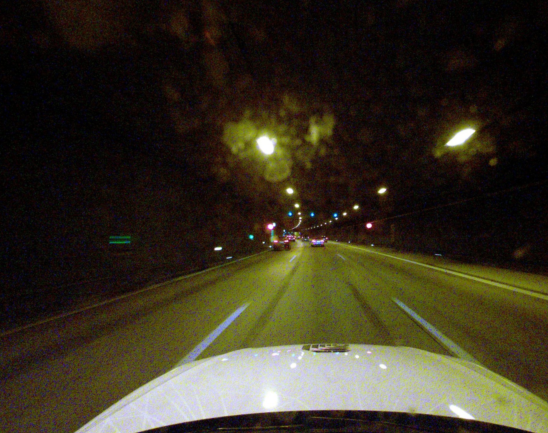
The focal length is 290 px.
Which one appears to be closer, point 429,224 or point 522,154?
point 522,154

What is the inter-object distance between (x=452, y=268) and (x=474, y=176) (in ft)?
19.8

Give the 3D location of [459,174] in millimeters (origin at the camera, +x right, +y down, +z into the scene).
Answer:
(10107, -2290, 14484)

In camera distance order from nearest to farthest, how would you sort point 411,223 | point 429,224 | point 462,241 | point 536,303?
point 536,303
point 462,241
point 429,224
point 411,223

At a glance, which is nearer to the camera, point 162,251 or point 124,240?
point 124,240

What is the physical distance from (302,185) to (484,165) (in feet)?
37.6

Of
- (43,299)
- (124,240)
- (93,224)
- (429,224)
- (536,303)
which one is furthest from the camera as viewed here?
(429,224)

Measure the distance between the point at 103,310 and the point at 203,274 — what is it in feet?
19.2

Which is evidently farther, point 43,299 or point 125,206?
point 125,206

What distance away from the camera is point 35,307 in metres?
6.84

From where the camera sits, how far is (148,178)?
12.8 meters

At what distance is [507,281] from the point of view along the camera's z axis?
7.98 m

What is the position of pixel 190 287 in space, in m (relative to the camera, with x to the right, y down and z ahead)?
(-2.52, 2.19, 9.46)

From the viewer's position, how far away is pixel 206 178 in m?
18.3

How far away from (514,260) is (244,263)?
1378 centimetres

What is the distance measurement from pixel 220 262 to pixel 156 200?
6.25 metres

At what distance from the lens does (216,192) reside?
20.6m

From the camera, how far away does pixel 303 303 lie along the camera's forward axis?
6.36 meters

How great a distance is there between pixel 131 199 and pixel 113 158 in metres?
1.60

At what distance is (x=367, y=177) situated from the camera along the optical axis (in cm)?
1677

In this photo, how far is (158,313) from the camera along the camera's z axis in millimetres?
6167

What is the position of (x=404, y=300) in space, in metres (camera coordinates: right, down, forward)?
(3.02, 1.91, 6.20)

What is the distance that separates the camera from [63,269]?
8.81 metres
